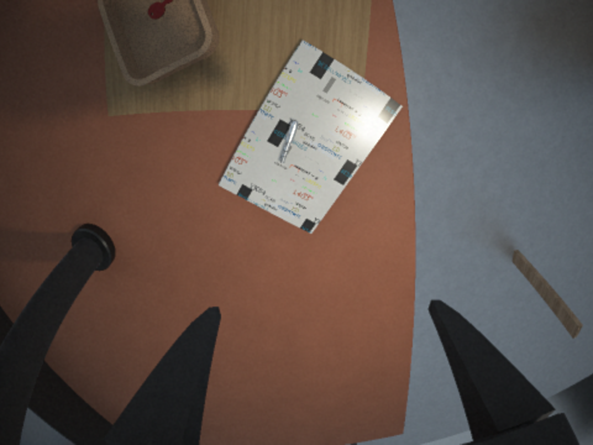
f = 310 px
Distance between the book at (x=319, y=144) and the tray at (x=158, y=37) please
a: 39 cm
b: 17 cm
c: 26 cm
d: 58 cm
c
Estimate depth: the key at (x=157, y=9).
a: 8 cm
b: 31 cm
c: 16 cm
b
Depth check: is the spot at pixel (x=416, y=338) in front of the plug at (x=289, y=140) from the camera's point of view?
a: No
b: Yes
a
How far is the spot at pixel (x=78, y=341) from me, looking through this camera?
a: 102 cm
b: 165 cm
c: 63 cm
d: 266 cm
c
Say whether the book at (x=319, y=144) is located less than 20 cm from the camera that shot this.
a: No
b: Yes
a
